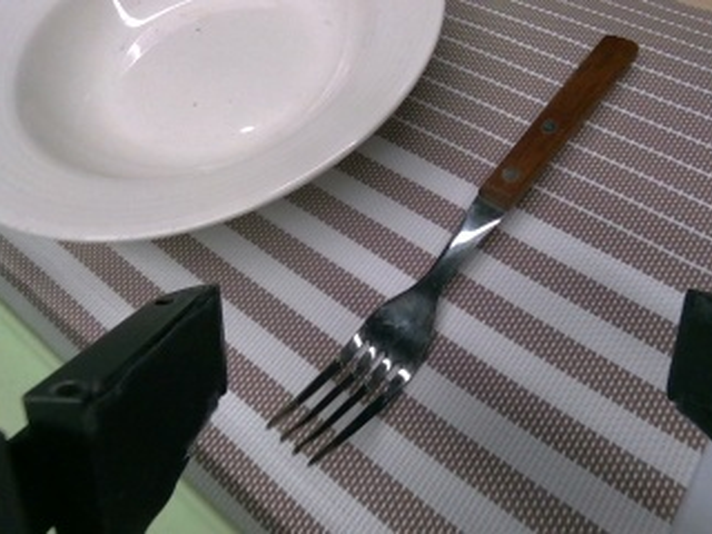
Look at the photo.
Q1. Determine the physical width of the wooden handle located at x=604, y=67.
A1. 1.4 centimeters

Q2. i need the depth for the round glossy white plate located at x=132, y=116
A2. 21.7 centimeters

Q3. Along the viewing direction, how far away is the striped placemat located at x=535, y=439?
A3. 14.6 centimeters

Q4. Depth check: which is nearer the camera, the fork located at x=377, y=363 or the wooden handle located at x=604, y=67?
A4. the fork

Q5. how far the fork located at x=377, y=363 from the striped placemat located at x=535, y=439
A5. 5.4 centimeters

